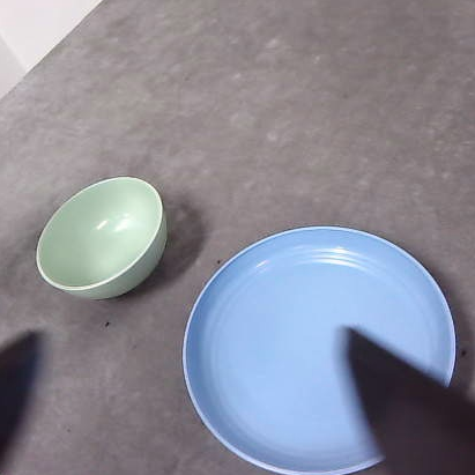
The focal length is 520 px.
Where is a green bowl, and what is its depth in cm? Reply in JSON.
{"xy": [102, 244], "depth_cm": 56.6}
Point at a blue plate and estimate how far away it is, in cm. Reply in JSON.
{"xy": [268, 381], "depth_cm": 39.8}
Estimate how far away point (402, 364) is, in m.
0.100
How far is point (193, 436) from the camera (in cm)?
39.8
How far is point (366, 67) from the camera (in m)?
0.591
